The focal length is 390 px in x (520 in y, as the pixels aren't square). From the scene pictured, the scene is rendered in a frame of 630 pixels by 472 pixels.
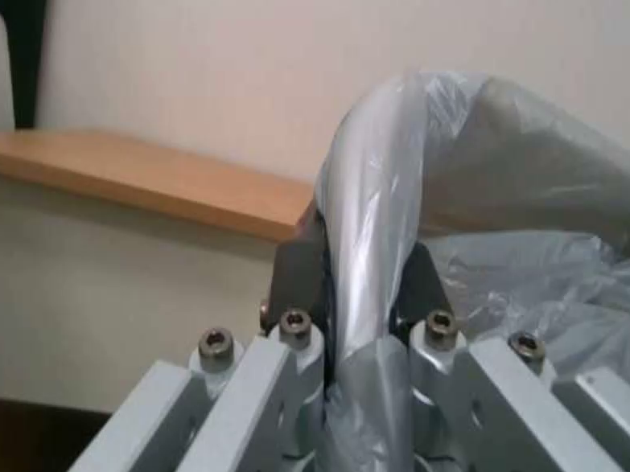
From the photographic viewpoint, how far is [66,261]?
31.6cm

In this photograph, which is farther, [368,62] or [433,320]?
[368,62]

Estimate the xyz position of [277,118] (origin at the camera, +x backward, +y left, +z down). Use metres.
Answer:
(-0.658, 0.063, -0.148)

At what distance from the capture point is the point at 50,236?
0.312m

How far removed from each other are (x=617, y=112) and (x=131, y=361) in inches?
34.03

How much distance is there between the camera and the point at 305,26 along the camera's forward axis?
64.5 cm

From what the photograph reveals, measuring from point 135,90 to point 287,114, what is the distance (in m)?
0.245

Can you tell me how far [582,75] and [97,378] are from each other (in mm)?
835

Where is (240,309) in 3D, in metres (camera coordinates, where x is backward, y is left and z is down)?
(-0.349, 0.066, 0.049)

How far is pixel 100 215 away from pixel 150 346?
93 millimetres

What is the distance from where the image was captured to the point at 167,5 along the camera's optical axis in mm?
611

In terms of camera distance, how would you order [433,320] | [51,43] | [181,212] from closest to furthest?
1. [433,320]
2. [181,212]
3. [51,43]

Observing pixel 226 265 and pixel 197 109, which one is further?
pixel 197 109

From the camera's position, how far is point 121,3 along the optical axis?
601 millimetres

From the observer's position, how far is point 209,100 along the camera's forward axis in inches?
25.16

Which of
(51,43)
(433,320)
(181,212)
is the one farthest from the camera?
(51,43)

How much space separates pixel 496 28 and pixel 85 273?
2.263 feet

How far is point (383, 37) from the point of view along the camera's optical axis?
66.2 centimetres

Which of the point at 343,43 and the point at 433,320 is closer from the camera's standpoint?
the point at 433,320

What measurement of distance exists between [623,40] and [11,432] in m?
1.044

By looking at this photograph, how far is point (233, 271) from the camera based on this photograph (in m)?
0.338

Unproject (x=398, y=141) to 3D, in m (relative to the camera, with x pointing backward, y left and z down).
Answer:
(-0.117, -0.025, -0.021)

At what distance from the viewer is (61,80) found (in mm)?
603
